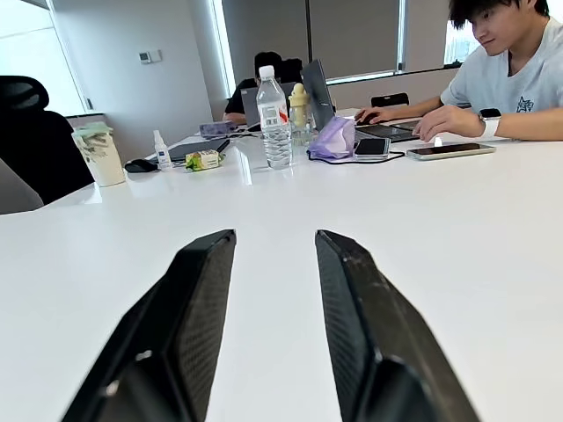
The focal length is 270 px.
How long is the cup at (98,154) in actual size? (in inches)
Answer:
It measures roughly 5.7 in.
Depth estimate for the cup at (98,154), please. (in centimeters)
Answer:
I'd estimate 61.2 cm.
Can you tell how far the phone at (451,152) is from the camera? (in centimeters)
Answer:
Roughly 53.0 cm.
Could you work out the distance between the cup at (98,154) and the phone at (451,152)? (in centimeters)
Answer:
76.4 cm or so.
